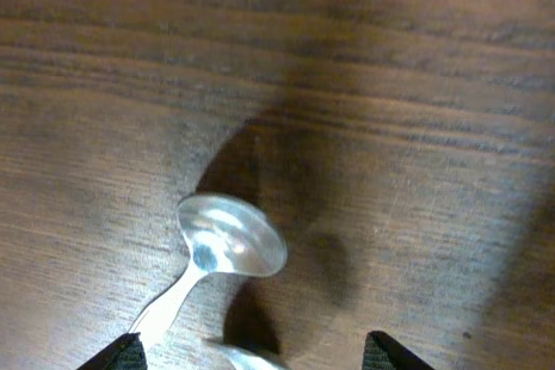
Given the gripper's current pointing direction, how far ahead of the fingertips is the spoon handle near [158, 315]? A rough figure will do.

0.03 m.

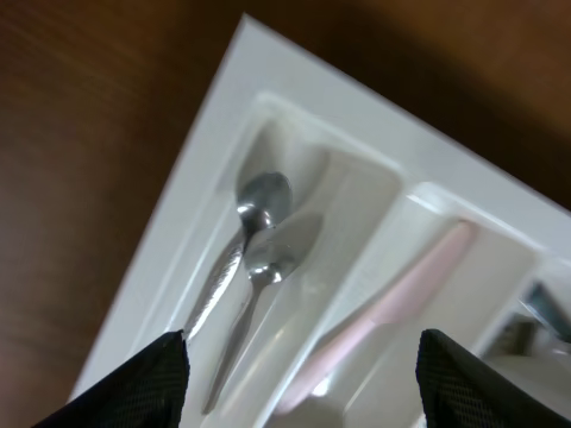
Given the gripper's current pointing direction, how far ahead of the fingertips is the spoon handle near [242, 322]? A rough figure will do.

0.11 m.

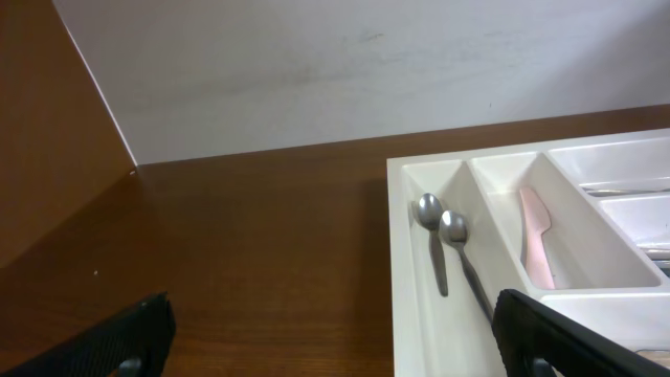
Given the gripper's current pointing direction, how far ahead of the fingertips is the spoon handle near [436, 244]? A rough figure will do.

0.22 m.

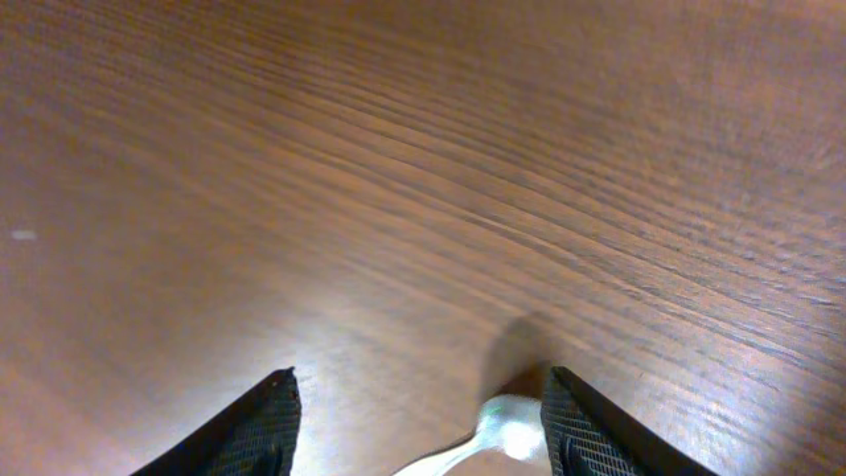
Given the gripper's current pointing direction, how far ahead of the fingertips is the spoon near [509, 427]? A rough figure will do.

0.03 m.

